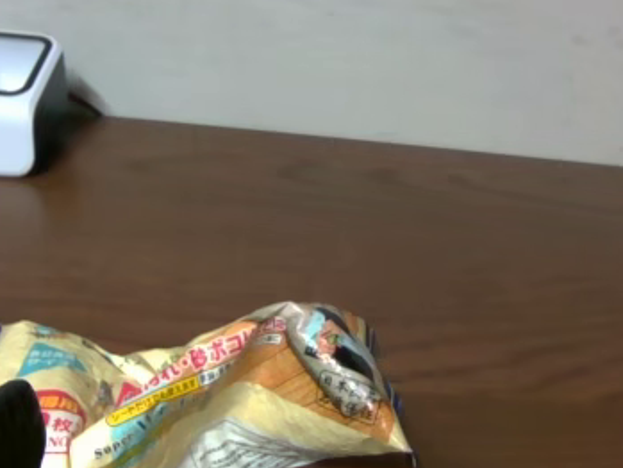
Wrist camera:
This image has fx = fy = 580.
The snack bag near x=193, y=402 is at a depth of 22.9 centimetres.
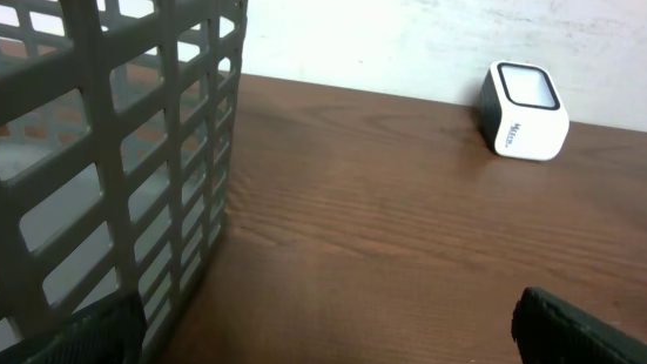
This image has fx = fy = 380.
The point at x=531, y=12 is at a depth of 52.4 centimetres.
